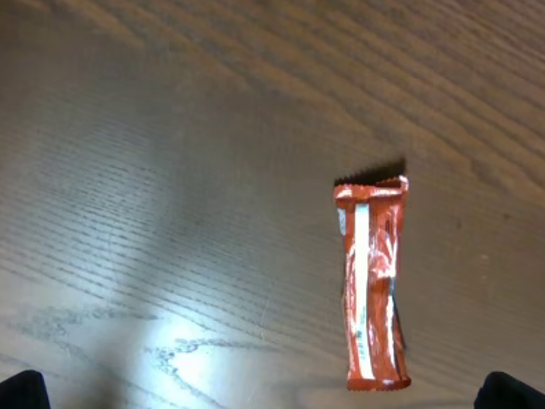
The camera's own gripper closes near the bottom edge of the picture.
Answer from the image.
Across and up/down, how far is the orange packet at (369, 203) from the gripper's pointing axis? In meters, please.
0.077 m right, then 0.043 m down
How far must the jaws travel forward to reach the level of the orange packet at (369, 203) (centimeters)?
Approx. 22.4 cm
